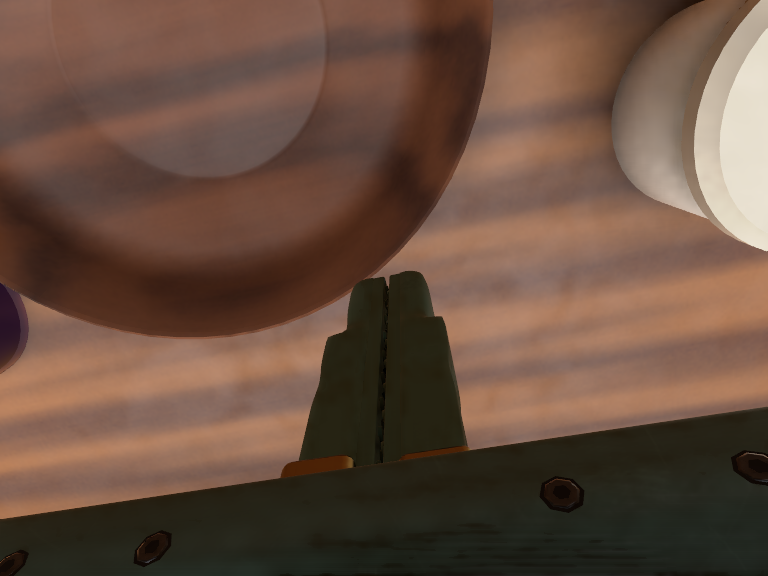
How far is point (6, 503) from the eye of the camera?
0.332 meters

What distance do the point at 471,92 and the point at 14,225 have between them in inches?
8.47

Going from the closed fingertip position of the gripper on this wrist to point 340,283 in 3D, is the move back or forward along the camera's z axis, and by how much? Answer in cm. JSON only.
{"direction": "forward", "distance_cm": 7.1}

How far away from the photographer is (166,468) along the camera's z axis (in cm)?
32.4

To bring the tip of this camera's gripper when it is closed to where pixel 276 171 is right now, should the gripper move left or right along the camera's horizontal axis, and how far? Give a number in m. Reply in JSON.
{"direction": "left", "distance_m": 0.057}

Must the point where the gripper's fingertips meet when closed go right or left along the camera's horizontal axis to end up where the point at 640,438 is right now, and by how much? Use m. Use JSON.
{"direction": "right", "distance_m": 0.028}

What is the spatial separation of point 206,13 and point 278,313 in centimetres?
14.1

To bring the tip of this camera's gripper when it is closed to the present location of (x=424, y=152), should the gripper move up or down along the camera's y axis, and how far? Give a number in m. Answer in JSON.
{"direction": "up", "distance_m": 0.064}

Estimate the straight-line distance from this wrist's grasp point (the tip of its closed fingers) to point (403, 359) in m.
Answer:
0.047

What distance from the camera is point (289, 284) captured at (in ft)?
0.778

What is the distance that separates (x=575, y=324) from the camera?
0.290 m

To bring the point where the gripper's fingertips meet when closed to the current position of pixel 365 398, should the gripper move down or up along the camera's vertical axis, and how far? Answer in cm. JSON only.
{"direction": "down", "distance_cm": 1.8}

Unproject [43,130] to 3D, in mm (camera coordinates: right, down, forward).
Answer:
(-163, -75, 234)

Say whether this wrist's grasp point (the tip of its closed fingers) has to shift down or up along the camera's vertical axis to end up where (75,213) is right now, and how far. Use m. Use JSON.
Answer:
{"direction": "up", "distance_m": 0.042}

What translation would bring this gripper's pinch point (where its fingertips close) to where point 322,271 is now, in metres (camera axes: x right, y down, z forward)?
(-0.032, -0.012, 0.081)

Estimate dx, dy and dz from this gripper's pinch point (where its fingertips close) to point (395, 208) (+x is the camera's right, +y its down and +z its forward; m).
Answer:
(0.002, -0.041, 0.070)

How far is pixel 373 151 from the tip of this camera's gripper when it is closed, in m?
0.109

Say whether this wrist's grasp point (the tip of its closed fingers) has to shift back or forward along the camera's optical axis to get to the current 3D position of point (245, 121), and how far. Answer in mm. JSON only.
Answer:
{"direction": "forward", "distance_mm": 88}

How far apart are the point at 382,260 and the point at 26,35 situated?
0.628ft

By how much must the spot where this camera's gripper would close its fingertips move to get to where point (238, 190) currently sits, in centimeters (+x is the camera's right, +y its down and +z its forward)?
(-7.7, -5.4, 9.7)
